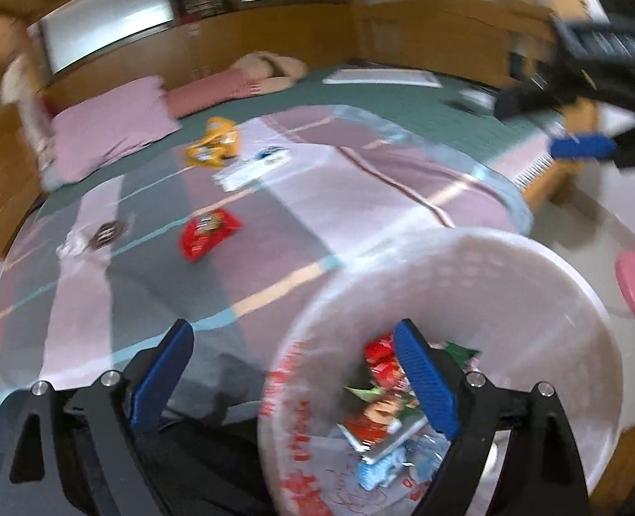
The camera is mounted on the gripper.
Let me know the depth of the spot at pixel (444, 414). 7.0 centimetres
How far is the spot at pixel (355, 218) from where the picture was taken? 33.7 centimetres
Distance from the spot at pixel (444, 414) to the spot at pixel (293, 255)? 24.9 centimetres
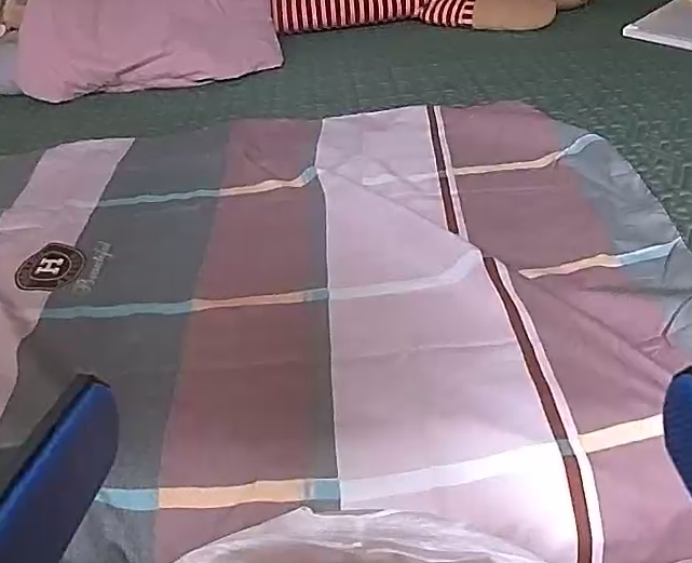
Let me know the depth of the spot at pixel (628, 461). 40.0 centimetres
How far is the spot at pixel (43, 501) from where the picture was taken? 9.2 centimetres
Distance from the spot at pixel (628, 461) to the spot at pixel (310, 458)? 21.0 centimetres
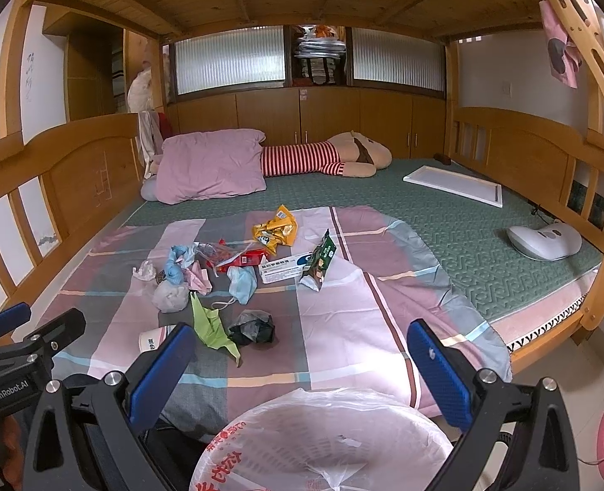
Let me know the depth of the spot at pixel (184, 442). 26.7 centimetres
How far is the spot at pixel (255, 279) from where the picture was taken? 50.1 centimetres
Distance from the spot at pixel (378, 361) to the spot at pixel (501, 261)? 47.3 centimetres
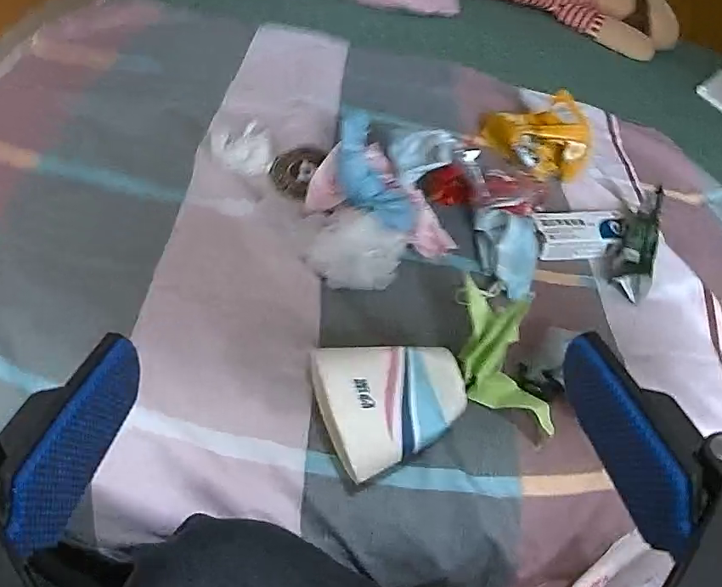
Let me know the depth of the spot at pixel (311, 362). 33.7 centimetres
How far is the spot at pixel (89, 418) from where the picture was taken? 8.8 centimetres
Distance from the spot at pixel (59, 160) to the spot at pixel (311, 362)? 30.7 centimetres
